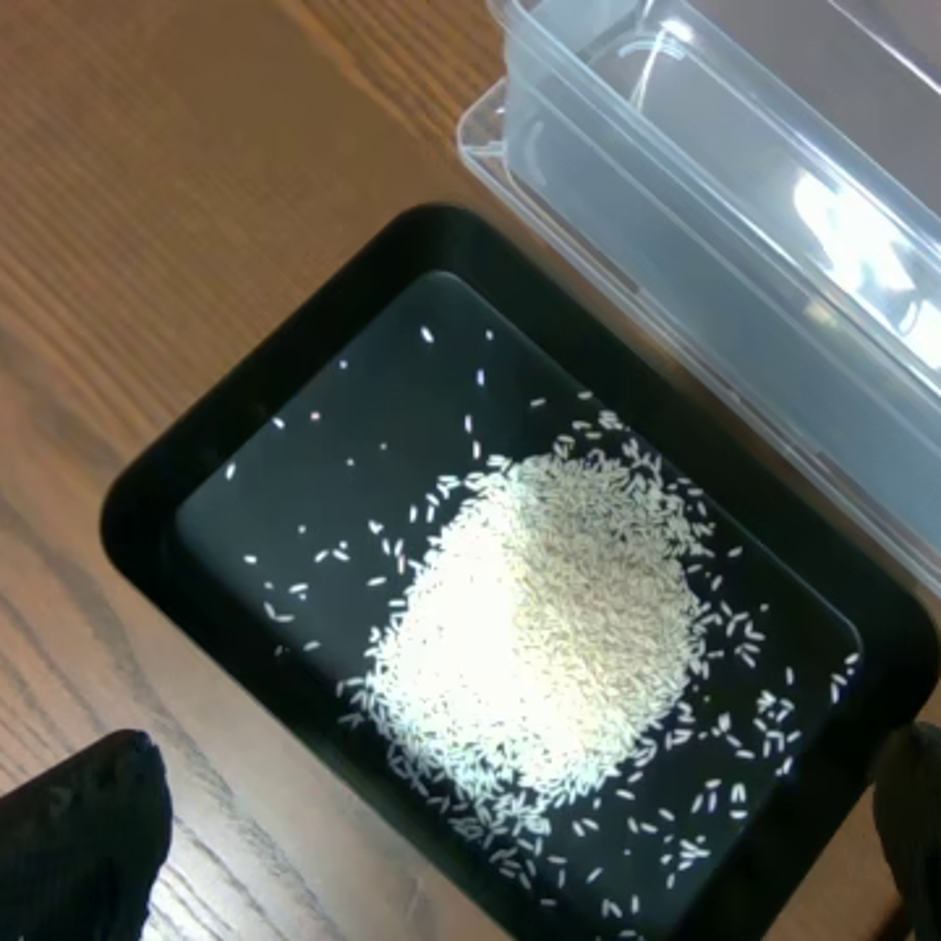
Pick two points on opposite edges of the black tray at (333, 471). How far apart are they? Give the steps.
True size ≈ 28.8 cm
Edges: (251, 354), (815, 856)
Size in the image = √((815 − 251)² + (856 − 354)²) = 755 px
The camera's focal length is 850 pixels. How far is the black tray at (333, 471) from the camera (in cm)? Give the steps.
Depth = focal length × true size / size in the image = 850 × 28.8 / 755 = 32.4 cm
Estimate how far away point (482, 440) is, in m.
0.351
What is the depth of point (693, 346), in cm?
36.7
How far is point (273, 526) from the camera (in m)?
0.333
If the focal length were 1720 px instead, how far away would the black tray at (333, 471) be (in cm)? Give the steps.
Depth = focal length × true size / size in the image = 1720 × 28.8 / 755 = 65.6 cm
